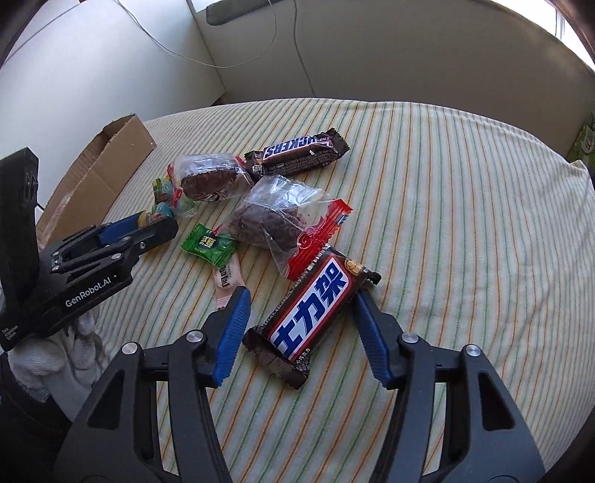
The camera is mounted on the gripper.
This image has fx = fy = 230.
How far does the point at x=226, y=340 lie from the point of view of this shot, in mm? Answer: 75
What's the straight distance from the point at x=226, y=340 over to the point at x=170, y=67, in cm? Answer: 65.4
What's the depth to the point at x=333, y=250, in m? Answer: 0.118
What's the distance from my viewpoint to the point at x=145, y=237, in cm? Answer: 13.7
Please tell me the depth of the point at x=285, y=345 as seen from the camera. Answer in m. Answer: 0.102
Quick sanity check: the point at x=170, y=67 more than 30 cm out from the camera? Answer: yes
